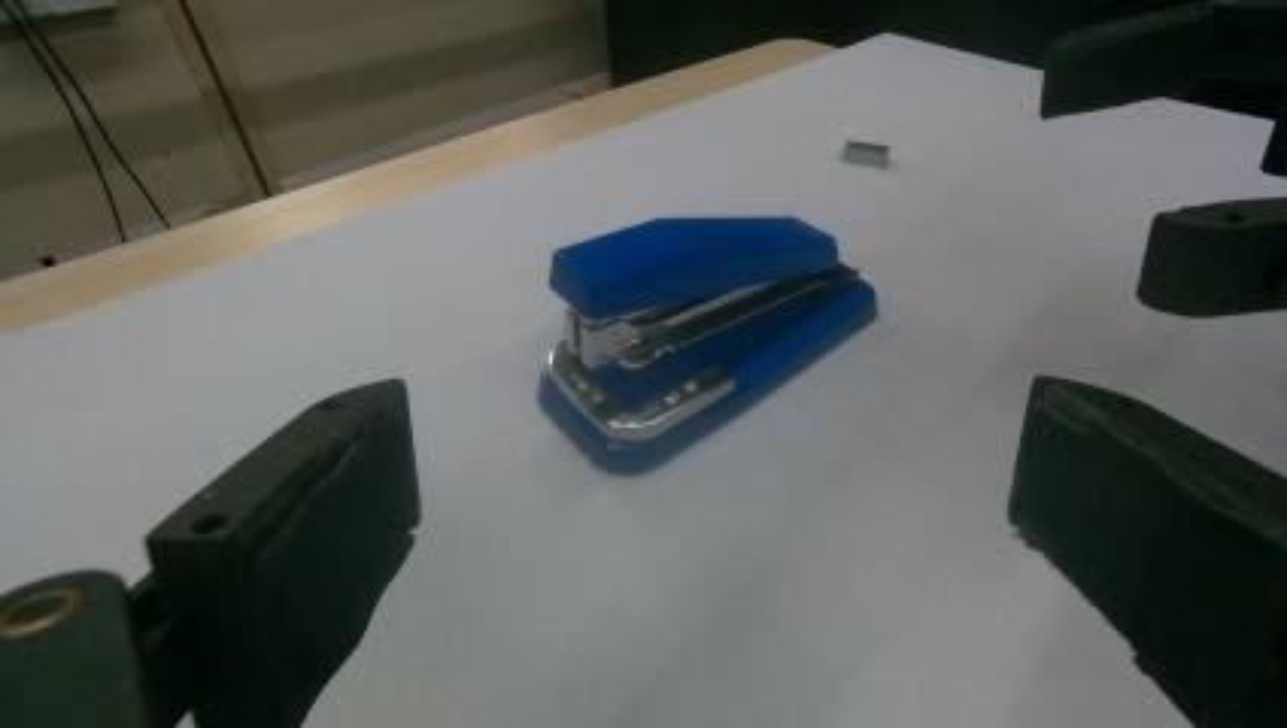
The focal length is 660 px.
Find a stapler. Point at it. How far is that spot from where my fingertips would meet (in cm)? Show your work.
Where the fingertips would meet: at (700, 408), depth ≈ 11.4 cm
Stapler: at (711, 298), depth ≈ 22.0 cm
Ahead = object depth - fingertip depth = 22.0 - 11.4 = 10.6 cm
Right of the fingertips ≈ 1.3 cm
Down from the fingertips ≈ -2.9 cm
Straight-line distance = √(ahead² + right² + down²) = √(10.6² + 1.3² + (-2.9)²) = 11.1 cm
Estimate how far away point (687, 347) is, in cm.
22.0
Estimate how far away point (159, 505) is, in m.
0.202
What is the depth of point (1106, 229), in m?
0.312
